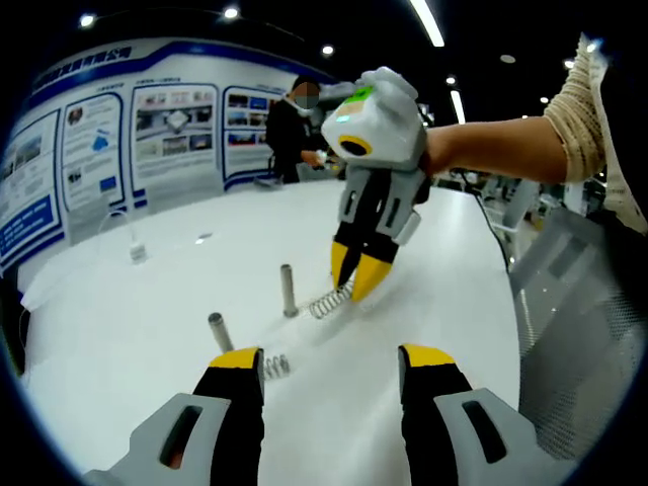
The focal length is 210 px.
Query: depth from camera for the surface at column 151, row 193
[A] 137 centimetres
[B] 73 centimetres
Result: B
Query: whats closer to the camera the surface at column 174, row 274 or the surface at column 284, row 240
[A] the surface at column 174, row 274
[B] the surface at column 284, row 240
Result: A
Query: Of the surface at column 224, row 273 and the surface at column 333, row 420, which one is farther from the camera?
[A] the surface at column 224, row 273
[B] the surface at column 333, row 420
Result: A
Query: For this image, determine the depth of the surface at column 397, row 270.
[A] 21 centimetres
[B] 14 centimetres
[C] 47 centimetres
[D] 31 centimetres
Result: D
Query: Camera-to-surface at column 297, row 413 range?
[A] 2 centimetres
[B] 3 centimetres
[C] 12 centimetres
[D] 6 centimetres
Result: C
